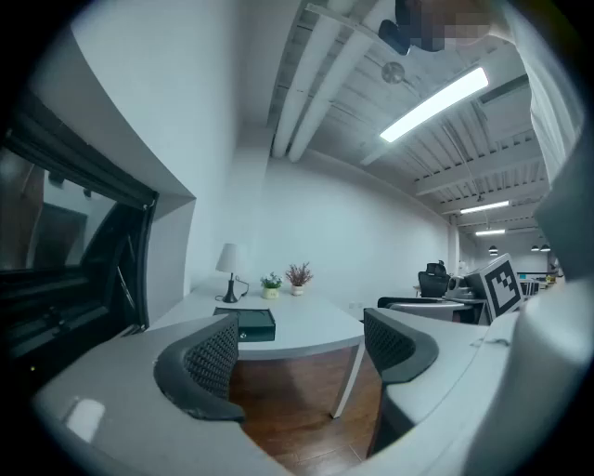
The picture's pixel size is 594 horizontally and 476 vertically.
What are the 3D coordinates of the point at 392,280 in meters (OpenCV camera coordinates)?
(1.713, 0.760, 2.301)

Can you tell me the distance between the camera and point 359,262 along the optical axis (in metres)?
2.065

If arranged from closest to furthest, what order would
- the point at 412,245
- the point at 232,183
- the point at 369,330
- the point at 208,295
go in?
the point at 369,330
the point at 208,295
the point at 232,183
the point at 412,245

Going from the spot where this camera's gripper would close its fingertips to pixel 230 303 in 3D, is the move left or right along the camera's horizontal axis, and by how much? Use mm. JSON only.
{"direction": "left", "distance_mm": 429}

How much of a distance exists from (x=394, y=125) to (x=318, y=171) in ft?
3.782

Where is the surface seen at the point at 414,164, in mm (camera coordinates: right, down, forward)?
(2199, -1471, 2067)

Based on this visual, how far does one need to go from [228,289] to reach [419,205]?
4.053 metres

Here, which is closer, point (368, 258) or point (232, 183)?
point (232, 183)

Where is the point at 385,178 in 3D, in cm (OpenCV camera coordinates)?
(160.2, -115.3, 228.5)

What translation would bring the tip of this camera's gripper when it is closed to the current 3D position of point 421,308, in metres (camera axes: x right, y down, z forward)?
(0.129, 0.024, 0.009)

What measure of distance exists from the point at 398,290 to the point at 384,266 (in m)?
0.719

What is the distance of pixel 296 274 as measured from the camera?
3.651 feet

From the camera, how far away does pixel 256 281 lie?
1574 millimetres

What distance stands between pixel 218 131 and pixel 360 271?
2.365 metres

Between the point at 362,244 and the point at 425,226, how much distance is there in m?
2.326

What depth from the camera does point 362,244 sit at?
2096 mm

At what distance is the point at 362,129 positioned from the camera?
1.656 meters

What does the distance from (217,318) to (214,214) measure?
1.322 meters

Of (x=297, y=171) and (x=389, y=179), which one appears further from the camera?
(x=389, y=179)

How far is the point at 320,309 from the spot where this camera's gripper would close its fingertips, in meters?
0.864

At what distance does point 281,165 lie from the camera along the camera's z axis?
1.756 metres

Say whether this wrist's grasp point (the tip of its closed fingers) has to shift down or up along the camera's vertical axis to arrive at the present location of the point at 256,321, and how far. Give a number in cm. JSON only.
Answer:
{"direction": "down", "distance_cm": 26.3}

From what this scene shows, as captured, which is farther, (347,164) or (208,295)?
(347,164)

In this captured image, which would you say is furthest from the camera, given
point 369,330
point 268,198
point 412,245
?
point 412,245

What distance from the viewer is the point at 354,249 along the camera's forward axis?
2.038 meters

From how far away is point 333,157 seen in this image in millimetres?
1908

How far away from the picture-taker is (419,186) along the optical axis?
2.506 m
